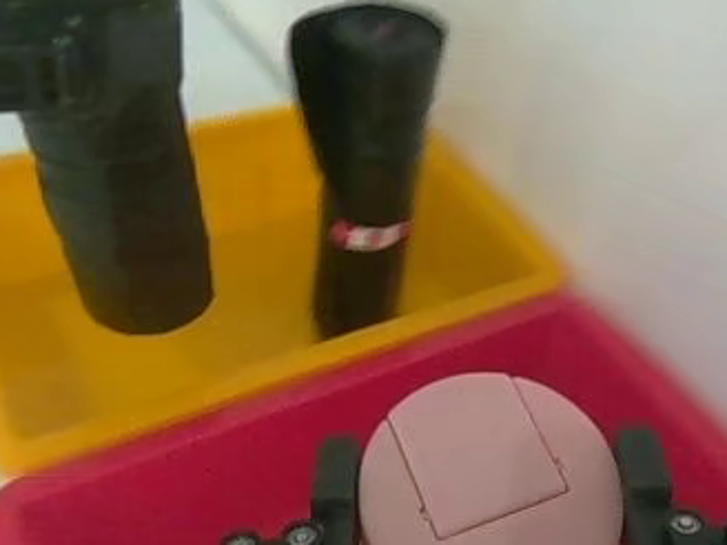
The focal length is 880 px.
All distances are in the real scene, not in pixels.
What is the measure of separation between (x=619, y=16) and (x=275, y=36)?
1.077 feet

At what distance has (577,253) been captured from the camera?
15.17 inches

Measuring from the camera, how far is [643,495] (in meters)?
0.153

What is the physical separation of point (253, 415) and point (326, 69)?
124 mm

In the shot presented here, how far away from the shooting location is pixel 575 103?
359mm

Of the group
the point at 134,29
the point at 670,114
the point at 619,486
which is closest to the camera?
the point at 619,486

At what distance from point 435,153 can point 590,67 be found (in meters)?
0.118

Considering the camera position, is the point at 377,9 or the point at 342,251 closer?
the point at 377,9

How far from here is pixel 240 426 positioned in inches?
12.18

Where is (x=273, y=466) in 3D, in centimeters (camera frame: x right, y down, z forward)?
(-3.3, 7.3, 33.3)

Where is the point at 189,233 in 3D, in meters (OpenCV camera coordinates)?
(-0.059, -0.013, 0.306)

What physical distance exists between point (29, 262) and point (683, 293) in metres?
0.305

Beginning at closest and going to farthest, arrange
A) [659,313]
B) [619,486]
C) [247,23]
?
1. [619,486]
2. [659,313]
3. [247,23]

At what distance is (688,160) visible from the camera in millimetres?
312

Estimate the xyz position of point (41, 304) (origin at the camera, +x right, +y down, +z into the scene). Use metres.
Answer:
(-0.153, 0.015, 0.432)

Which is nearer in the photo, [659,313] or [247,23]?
[659,313]

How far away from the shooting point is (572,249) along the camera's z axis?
388 millimetres

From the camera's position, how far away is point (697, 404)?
332 millimetres

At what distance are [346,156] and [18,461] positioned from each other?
153 mm

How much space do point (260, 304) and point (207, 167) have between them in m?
0.075

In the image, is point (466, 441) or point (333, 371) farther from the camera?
point (333, 371)

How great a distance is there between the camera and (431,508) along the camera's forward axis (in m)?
0.158

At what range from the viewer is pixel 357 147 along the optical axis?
326 millimetres
